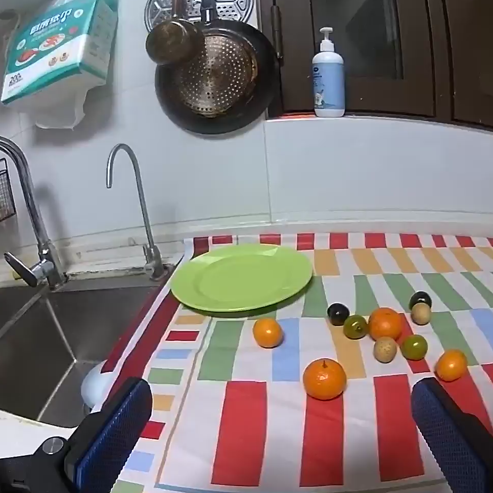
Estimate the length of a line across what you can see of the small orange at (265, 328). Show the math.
Actual size ≈ 3.6 cm
Opposite edges: (261, 318), (273, 347)
Apparent size = √((273 - 261)² + (347 - 318)²) = 31 px
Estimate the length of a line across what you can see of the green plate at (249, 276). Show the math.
Actual size ≈ 22.0 cm
Opposite edges: (170, 286), (312, 268)
Apparent size = √((312 - 170)² + (286 - 268)²) = 143 px
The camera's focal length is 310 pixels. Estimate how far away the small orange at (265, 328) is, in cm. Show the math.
Depth = focal length · actual size / apparent size = 310 · 3.6 / 31 = 36.0 cm
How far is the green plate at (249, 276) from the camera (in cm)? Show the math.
Depth = focal length · actual size / apparent size = 310 · 22.0 / 143 = 47.7 cm
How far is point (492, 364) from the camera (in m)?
0.29
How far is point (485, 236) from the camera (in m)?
0.60
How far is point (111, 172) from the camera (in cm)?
36.9
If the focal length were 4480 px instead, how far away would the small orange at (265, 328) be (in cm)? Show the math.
Depth = focal length · actual size / apparent size = 4480 · 3.6 / 31 = 520.3 cm
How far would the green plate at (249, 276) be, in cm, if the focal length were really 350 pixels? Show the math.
Depth = focal length · actual size / apparent size = 350 · 22.0 / 143 = 53.8 cm
